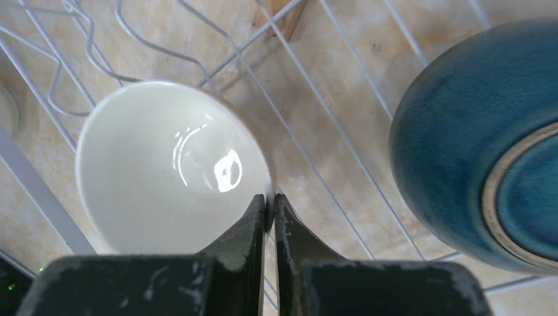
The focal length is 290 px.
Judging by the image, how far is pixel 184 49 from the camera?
0.227m

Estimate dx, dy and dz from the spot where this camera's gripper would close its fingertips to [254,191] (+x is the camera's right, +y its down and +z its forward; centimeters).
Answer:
(-1.3, 0.1, 4.6)

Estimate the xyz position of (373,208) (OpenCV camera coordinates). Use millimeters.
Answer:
(72, 37, 216)

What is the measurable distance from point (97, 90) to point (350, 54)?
0.767ft

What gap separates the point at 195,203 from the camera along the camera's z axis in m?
0.201

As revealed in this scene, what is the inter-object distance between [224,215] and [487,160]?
0.508 feet

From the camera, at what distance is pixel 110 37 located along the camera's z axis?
24.6 cm

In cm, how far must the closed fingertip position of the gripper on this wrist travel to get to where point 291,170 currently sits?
8.1

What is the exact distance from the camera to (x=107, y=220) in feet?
0.562

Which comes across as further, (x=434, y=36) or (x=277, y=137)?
(x=277, y=137)

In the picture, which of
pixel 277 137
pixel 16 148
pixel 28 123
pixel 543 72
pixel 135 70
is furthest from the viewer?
pixel 28 123

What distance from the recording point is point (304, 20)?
19.3 cm

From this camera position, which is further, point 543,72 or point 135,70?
point 135,70

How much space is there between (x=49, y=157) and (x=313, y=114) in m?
0.308

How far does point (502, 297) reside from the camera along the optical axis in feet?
0.670

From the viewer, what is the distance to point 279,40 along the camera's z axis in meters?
0.202

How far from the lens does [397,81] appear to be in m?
0.186

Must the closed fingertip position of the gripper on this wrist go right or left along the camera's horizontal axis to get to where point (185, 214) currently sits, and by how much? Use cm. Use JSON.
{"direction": "left", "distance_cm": 6.1}

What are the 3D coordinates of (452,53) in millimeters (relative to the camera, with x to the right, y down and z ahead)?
(87, -53, 141)

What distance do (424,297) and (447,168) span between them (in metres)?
0.095

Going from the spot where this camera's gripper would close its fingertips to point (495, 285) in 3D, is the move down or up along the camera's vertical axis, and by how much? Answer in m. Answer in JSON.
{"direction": "down", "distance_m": 0.070}

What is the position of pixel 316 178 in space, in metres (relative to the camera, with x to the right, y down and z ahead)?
(0.029, 0.014, 0.223)

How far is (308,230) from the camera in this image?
0.095 meters

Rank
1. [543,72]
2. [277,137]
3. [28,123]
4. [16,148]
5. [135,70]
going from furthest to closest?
[28,123] > [135,70] > [277,137] > [16,148] > [543,72]

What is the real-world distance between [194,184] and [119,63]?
0.140m

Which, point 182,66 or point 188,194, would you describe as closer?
point 188,194

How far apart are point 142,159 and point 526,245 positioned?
0.656 feet
